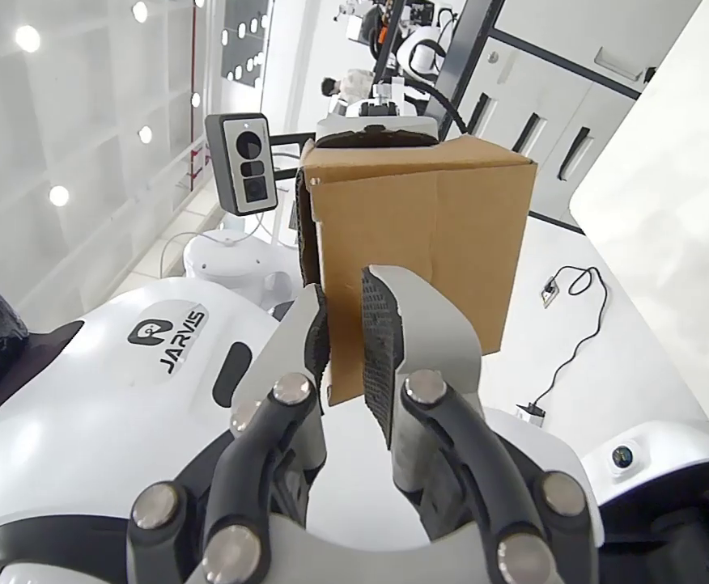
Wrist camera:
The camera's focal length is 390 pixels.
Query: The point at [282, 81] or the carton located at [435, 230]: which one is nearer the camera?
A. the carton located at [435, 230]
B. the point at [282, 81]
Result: A
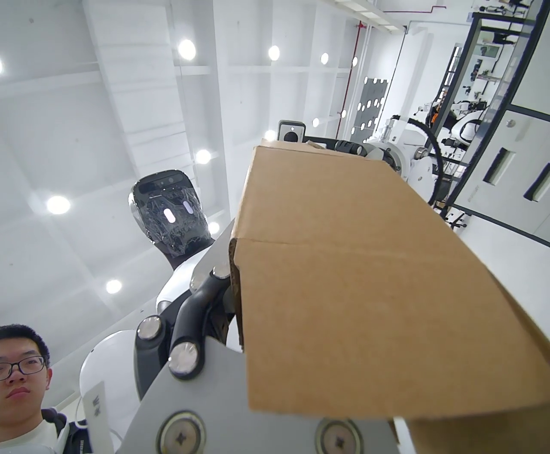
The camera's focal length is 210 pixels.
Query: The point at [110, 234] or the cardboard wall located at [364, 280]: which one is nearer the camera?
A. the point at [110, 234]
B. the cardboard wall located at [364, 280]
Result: B
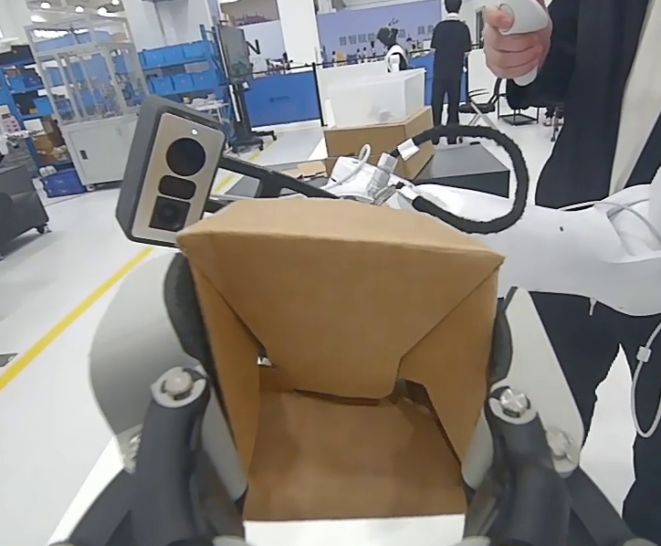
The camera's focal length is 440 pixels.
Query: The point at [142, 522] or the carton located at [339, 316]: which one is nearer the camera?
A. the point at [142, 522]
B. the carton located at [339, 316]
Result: A
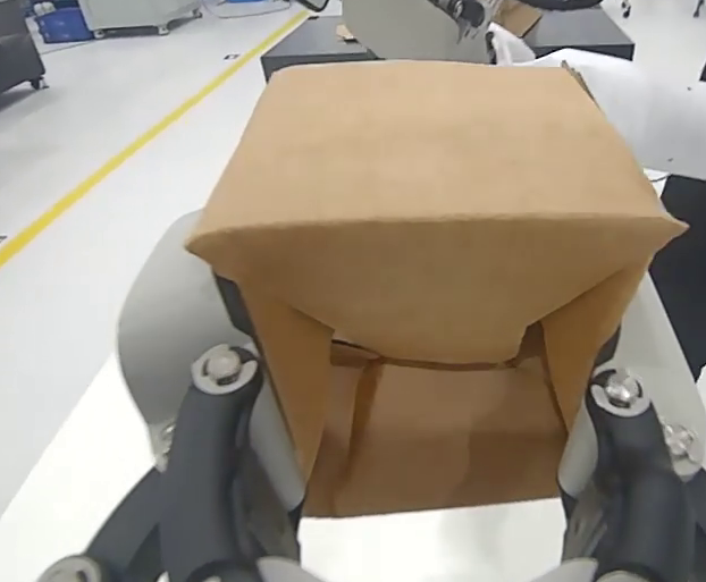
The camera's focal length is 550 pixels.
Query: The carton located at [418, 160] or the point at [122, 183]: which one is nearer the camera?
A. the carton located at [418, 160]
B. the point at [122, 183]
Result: A
